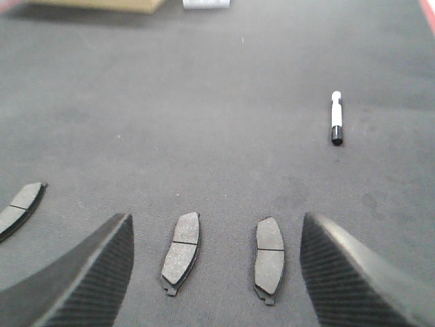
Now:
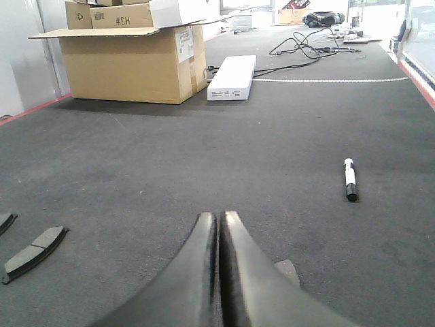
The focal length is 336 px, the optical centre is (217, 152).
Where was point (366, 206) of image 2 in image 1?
[350, 151]
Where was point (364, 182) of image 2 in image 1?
[350, 120]
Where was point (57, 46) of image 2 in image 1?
out of view
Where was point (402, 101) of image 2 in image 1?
[398, 10]
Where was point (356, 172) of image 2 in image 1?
[343, 108]
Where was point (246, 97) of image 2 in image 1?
[227, 4]
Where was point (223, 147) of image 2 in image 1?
[203, 75]
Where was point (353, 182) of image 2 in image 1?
[340, 123]
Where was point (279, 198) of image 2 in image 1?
[263, 142]
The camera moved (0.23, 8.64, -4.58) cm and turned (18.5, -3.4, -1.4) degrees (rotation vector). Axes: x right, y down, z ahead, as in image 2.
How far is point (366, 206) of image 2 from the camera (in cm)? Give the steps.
Same point in image 1: (350, 151)
Lens distortion: small
With the camera's turn undone = (350, 151) rotated by (-18.5, 3.4, 1.4) degrees = (381, 269)
Parallax in y = 269 - 206 = 63 px
Pixels from centre = 269 - 152 = 117 px
Depth = (focal length · move down - pixels from centre · move ahead) / parallax = (336 · 8.64 - 117 · (-4.58)) / 63 = (2903.04 - (-535.86)) / 63 = 3438.9 / 63 = 54.6 cm
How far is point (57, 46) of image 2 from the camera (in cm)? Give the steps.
Same point in image 1: out of view, so can't triangulate
Depth by eye ≈ 134.0 cm
